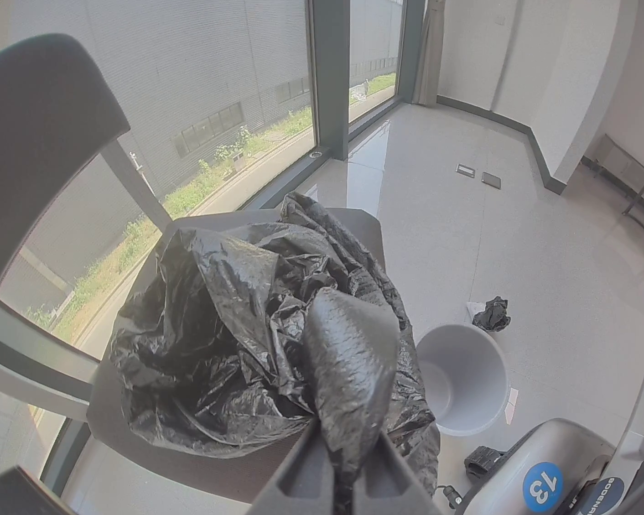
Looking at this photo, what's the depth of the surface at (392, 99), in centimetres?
Its depth is about 199.6 centimetres.
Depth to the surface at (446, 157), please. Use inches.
Around 53.2 inches.
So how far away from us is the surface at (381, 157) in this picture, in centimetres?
About 133.2 centimetres.
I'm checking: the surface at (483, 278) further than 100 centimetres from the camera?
no
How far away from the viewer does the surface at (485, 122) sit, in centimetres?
The camera is 189.2 centimetres from the surface at (485, 122).
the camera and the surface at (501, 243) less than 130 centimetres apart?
yes
